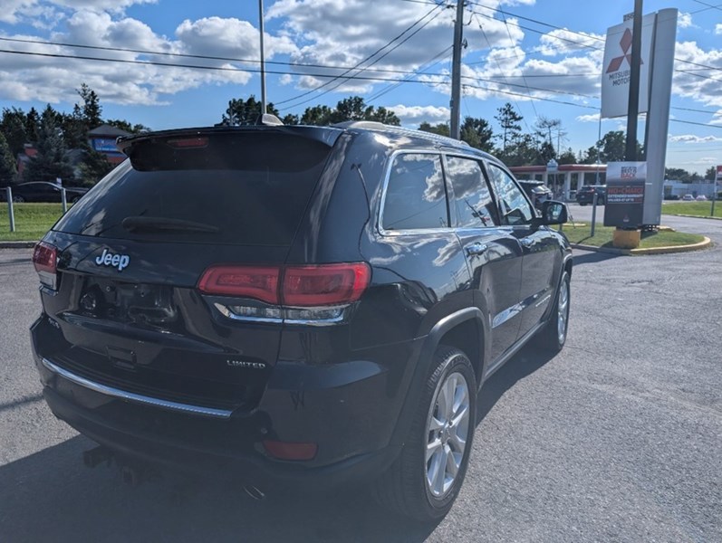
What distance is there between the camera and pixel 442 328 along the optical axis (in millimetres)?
2682

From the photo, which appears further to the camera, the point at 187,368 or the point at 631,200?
the point at 631,200

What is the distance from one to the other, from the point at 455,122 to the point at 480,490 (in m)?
19.5

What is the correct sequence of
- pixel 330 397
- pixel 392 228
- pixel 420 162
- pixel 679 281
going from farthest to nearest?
pixel 679 281 > pixel 420 162 > pixel 392 228 > pixel 330 397

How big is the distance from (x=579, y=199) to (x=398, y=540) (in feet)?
160

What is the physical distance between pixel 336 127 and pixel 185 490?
205cm

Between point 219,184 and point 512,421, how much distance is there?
8.73 ft

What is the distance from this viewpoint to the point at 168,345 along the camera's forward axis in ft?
7.73

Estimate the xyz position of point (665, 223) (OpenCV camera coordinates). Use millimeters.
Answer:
(13837, -2162, 25766)

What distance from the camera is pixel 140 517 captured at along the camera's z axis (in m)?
2.78

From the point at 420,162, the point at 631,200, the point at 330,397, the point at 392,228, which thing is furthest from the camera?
the point at 631,200

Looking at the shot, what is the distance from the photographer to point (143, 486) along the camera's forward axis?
3053mm

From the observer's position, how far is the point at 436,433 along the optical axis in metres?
2.79

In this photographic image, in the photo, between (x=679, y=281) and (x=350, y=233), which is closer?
(x=350, y=233)

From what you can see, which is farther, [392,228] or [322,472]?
[392,228]

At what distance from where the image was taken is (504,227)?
157 inches

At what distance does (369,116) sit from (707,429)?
55.1 m

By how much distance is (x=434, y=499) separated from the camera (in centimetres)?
273

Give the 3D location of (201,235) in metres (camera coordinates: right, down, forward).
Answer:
(-0.67, -0.15, 2.38)

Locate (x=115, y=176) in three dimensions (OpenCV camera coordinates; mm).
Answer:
(-1343, -523, 3102)

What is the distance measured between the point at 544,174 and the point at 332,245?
69.4 meters

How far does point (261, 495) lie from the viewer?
7.38 ft

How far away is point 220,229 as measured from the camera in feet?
7.79
